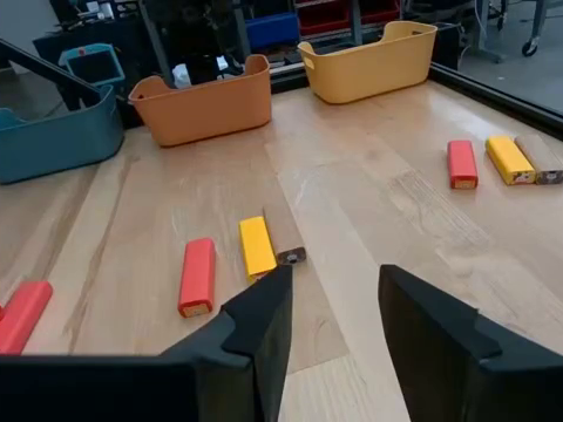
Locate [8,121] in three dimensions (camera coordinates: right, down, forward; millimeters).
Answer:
(-435, -143, 629)

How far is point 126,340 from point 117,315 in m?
0.029

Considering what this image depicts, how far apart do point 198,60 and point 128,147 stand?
18.7 centimetres

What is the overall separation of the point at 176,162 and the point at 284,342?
0.472 meters

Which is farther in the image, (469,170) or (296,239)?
(469,170)

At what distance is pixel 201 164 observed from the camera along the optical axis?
0.502m

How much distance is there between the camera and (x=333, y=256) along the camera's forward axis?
31.0 cm

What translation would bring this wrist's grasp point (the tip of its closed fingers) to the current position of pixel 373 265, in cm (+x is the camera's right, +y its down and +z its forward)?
(5.5, 2.3, 18.4)

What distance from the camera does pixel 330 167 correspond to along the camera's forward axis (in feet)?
1.425

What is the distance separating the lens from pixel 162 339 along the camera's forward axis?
10.78 inches

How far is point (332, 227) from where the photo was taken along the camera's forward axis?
341 mm

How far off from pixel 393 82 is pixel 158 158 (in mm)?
372

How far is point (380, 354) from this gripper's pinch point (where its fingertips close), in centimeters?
14.6

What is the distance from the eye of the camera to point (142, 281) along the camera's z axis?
1.085 ft

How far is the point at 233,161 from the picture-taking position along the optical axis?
1.620 feet

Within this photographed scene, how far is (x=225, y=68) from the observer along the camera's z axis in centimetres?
68.5

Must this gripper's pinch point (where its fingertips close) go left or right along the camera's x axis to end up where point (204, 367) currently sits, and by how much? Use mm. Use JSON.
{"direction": "left", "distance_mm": 25}

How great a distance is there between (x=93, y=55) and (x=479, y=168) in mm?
2495

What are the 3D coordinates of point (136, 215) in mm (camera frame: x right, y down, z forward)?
(-158, 5, 425)

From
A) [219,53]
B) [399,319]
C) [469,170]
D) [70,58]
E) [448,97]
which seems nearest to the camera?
[399,319]

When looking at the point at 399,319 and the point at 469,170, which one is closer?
the point at 399,319

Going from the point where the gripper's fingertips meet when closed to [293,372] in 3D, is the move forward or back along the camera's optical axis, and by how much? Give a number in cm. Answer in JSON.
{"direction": "forward", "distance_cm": 12.4}

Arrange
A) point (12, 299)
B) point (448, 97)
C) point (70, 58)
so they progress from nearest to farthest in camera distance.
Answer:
point (12, 299) < point (448, 97) < point (70, 58)

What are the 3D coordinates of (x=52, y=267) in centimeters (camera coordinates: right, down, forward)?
(-21.8, 5.4, 37.3)

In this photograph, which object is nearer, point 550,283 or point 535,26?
point 550,283

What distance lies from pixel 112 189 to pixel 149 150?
0.363 feet

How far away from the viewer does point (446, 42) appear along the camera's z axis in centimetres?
230.2
